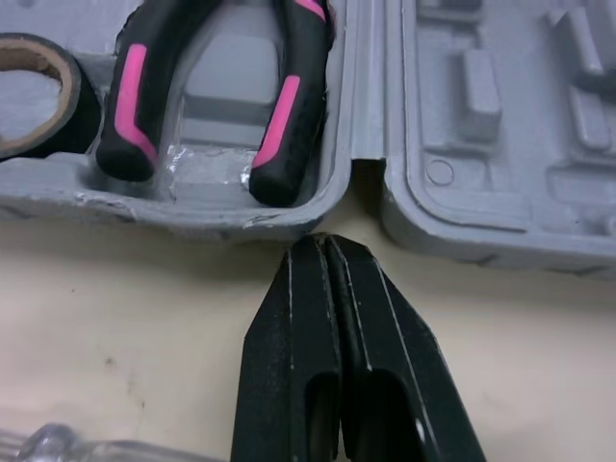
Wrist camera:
**distance from camera to the black tape roll near (38, 107), in cm?**
The image puts the black tape roll near (38, 107) at a depth of 9.5 cm.

**From the camera, how far is point (280, 155), in cm?**
Looking through the camera, point (280, 155) is about 8.9 cm away.

**In the actual world, the black tape roll near (38, 107) is how far from point (41, 112), in cm?**
The 3D distance between the black tape roll near (38, 107) and point (41, 112) comes to 0.2 cm.

**Depth of point (228, 173) from the viewer, in cm?**
The distance from the camera to point (228, 173) comes out to 9.9 cm.

**I want to know how far point (234, 192) is from the camera. Use cm.**
From the viewpoint of this photo, point (234, 192) is 9.7 cm away.

**Tell me how far into the scene point (41, 112) sits, measured from the camera. Use cm.**
Point (41, 112) sits 9.5 cm from the camera.

